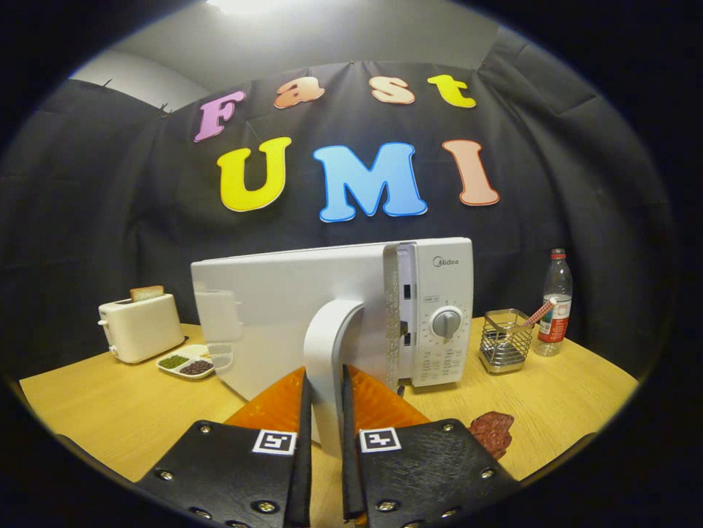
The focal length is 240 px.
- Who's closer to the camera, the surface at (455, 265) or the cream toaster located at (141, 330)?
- the surface at (455, 265)
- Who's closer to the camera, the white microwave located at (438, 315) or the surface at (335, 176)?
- the white microwave located at (438, 315)
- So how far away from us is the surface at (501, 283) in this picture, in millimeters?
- ~681 millimeters
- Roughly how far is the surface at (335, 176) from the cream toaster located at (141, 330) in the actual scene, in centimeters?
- ~76.6 centimeters
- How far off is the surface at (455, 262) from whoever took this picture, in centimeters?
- ~26.8 centimeters
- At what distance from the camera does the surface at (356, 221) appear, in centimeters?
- ~74.2 centimeters
